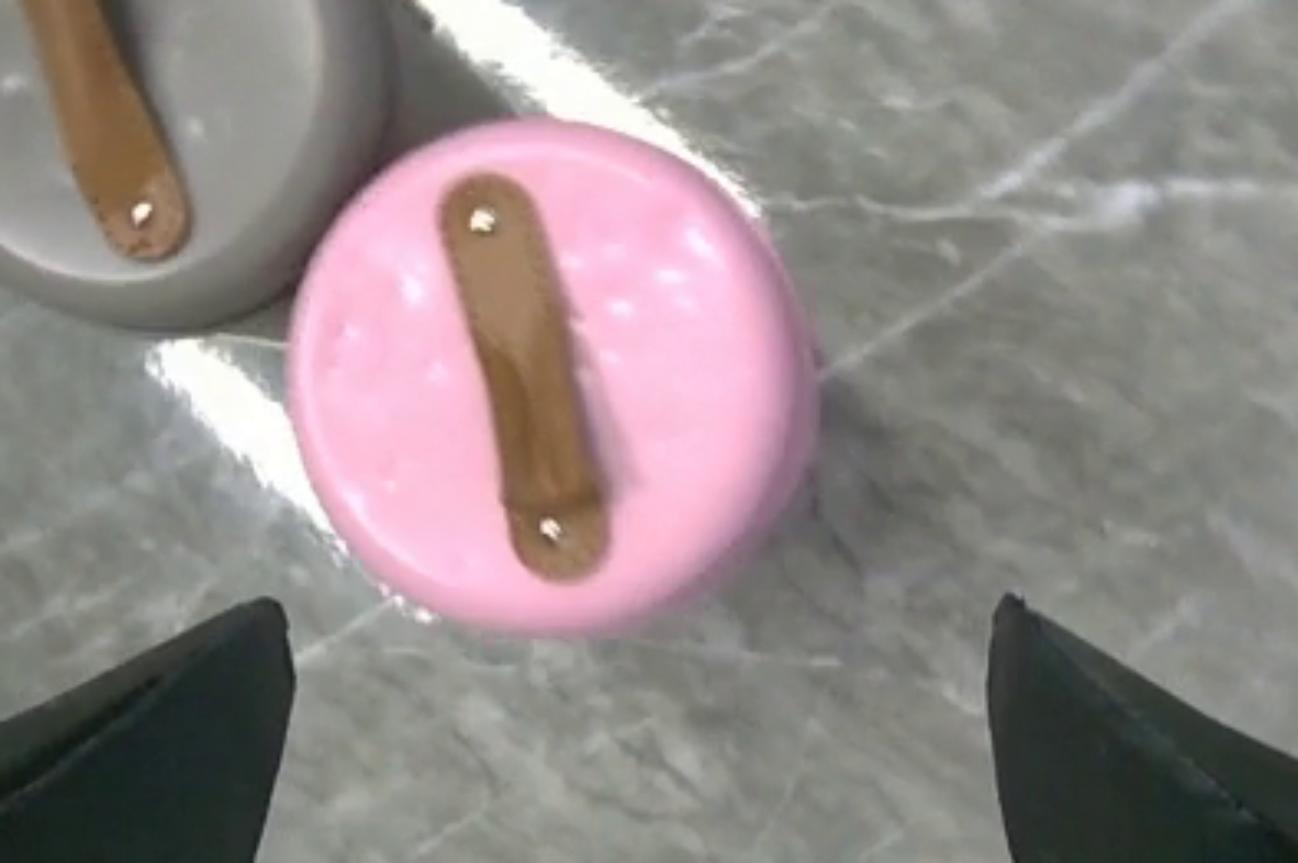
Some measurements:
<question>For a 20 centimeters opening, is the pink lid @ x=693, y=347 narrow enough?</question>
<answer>yes</answer>
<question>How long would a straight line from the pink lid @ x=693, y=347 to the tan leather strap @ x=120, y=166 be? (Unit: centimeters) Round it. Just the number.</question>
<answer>12</answer>
